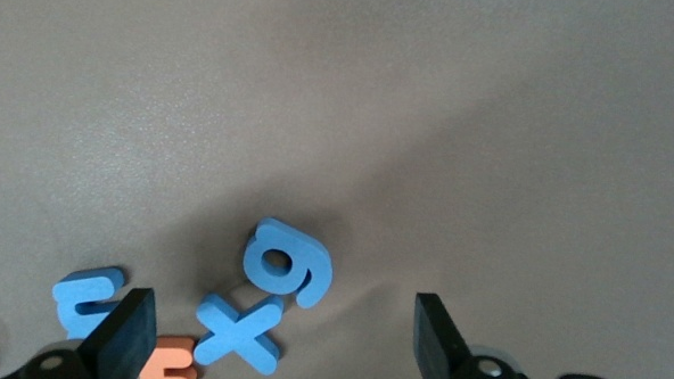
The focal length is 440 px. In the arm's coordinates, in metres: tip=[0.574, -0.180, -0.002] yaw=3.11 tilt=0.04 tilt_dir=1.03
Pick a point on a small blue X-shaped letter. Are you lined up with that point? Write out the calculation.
Small blue X-shaped letter: at (237, 332)
Spot straight below the gripper: (285, 313)
Gap right in the picture: about -0.018 m
Gap up in the picture: about -0.006 m
Picture right, in the arm's axes = (cos(yaw), sin(yaw)) = (cos(3.11), sin(3.11)) = (-1.000, 0.032)
Picture up, in the arm's axes = (-sin(yaw), cos(yaw)) = (-0.032, -1.000)
Move = gap right * picture right + gap up * picture up = -0.018 * (-1.000, 0.032) + (-0.006) * (-0.032, -1.000) = (0.018, 0.005) m
Target = tip + move = (0.574, -0.180) + (0.018, 0.005) = (0.592, -0.175) m
Length of the move = sqrt(0.018^2 + 0.005^2) = 0.019 m
Lined up (within 0.02 m)? 0.019 < 0.02, so yes
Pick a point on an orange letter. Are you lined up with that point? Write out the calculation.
Orange letter: at (169, 375)
Spot straight below the gripper: (285, 313)
Gap right in the picture: about -0.045 m
Gap up in the picture: about -0.023 m
Picture right, in the arm's axes = (cos(yaw), sin(yaw)) = (cos(3.11), sin(3.11)) = (-1.000, 0.032)
Picture up, in the arm's axes = (-sin(yaw), cos(yaw)) = (-0.032, -1.000)
Move = gap right * picture right + gap up * picture up = -0.045 * (-1.000, 0.032) + (-0.023) * (-0.032, -1.000) = (0.046, 0.022) m
Target = tip + move = (0.574, -0.180) + (0.046, 0.022) = (0.620, -0.158) m
Length of the move = sqrt(0.046^2 + 0.022^2) = 0.051 m
Lined up (within 0.02 m)? 0.051 >= 0.02, so no
